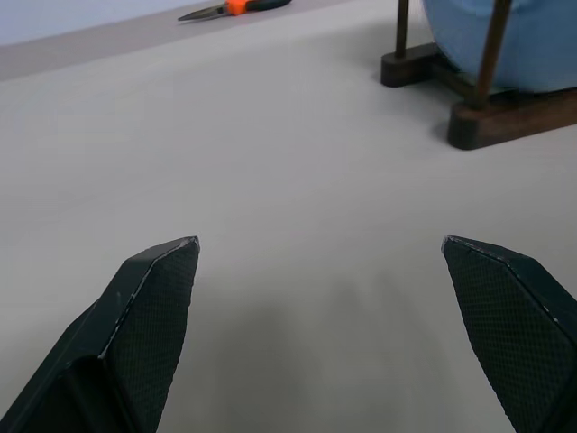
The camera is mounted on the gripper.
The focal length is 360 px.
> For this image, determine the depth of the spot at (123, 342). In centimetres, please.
6.0 cm.
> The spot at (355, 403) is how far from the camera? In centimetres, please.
10.2 cm.
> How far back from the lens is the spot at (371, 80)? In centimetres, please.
28.2 cm.
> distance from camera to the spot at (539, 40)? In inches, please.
6.7 in.
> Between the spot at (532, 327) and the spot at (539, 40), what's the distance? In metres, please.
0.168 m.
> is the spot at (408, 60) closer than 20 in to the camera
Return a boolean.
True
